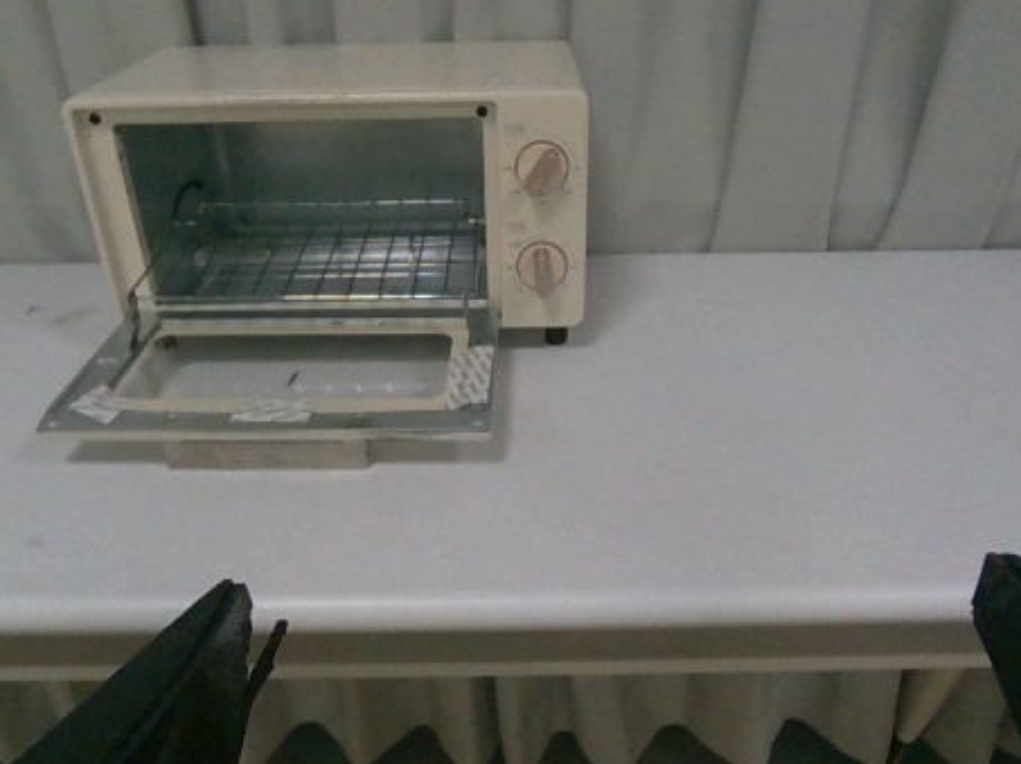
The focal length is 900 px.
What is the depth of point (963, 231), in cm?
80.2
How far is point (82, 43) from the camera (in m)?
0.718
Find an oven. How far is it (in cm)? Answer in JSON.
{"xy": [327, 221], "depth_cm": 82.4}
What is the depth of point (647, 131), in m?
0.754
